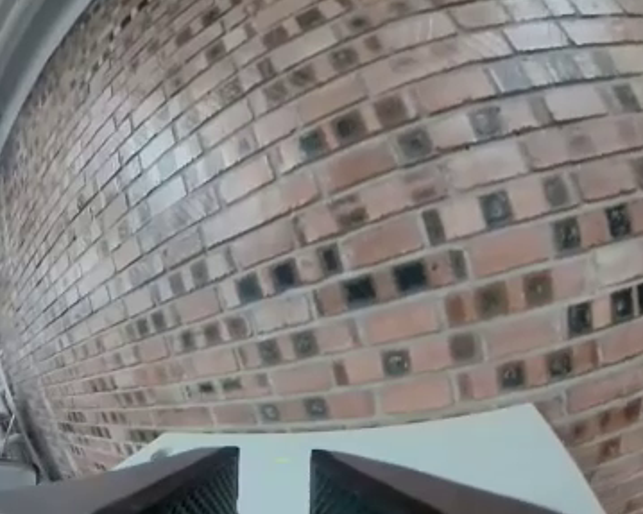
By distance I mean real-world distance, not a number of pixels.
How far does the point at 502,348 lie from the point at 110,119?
0.99m

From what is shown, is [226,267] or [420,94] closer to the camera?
[420,94]

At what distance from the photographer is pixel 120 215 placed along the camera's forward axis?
1.863 feet

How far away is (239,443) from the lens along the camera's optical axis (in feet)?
1.43

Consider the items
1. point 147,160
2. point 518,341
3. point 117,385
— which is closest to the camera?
point 518,341

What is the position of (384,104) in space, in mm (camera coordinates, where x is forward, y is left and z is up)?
(406, -98, 232)

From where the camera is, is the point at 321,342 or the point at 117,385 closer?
the point at 321,342

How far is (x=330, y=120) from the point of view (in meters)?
0.43

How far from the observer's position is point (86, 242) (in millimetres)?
616

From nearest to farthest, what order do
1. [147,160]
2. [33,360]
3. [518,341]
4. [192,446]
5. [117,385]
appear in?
[518,341] < [192,446] < [147,160] < [117,385] < [33,360]

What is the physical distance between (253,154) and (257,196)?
75 millimetres

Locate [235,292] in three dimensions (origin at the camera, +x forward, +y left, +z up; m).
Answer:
(0.474, 0.156, -0.062)

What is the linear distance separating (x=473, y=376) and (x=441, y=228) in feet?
0.73

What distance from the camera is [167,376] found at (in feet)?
1.74

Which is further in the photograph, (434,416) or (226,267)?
(226,267)

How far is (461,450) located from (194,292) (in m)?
0.53

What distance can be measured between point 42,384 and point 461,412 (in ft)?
5.48

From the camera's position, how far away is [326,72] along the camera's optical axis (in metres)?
0.43

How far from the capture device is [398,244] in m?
0.40

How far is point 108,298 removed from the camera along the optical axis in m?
0.59

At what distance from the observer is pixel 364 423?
1.325ft

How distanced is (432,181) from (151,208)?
546 millimetres

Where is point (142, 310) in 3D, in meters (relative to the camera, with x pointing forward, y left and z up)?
(0.548, 0.424, -0.113)
